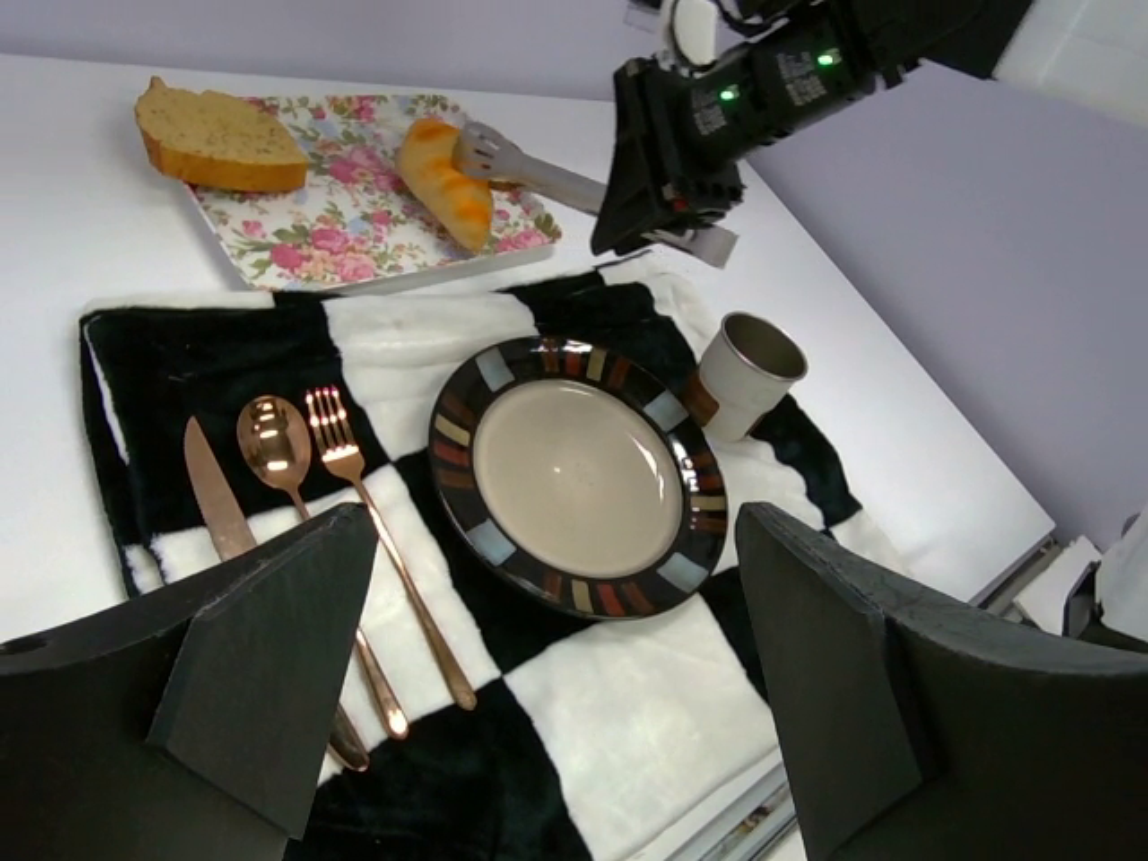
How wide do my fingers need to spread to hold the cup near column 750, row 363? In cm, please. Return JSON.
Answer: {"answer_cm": 6.9}
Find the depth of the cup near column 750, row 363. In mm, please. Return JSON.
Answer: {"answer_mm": 521}
